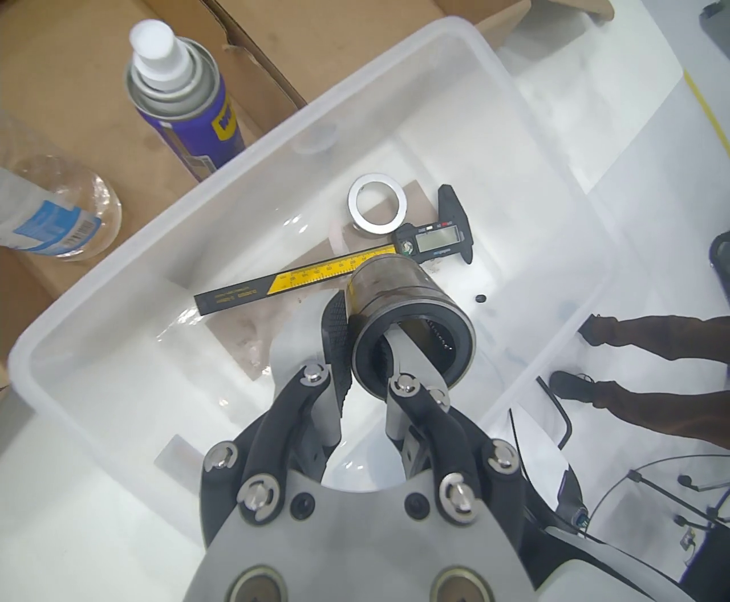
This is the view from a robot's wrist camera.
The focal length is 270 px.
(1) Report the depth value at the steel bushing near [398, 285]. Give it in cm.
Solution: Estimated at 12.4 cm.
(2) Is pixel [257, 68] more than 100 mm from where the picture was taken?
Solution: yes
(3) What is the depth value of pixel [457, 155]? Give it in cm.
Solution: Roughly 25.2 cm.
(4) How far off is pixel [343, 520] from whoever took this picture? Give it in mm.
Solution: Looks like 57 mm.
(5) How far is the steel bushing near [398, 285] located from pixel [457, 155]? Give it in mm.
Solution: About 201 mm, straight-line.
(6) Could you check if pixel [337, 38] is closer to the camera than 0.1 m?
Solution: no
